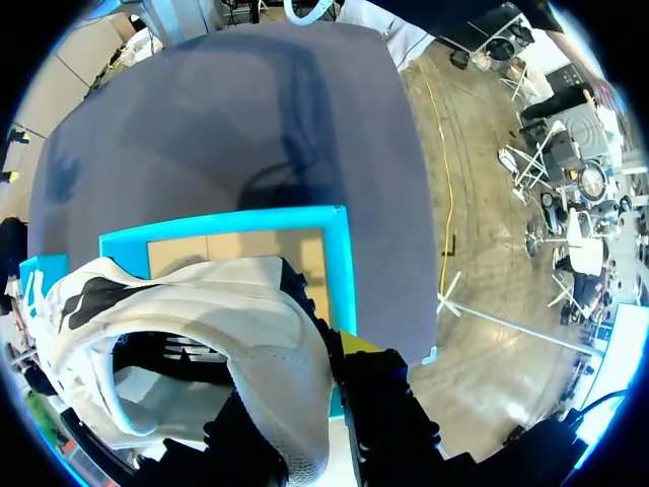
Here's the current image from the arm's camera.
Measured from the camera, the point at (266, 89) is 360 mm away.
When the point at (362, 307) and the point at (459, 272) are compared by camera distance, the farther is the point at (459, 272).
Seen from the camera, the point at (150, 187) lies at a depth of 329 mm.
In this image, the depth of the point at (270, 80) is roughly 360 mm.
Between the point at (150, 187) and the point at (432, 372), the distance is 1929 mm.
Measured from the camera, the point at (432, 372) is 1322 mm away.
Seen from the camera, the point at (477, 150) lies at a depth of 1347 mm.
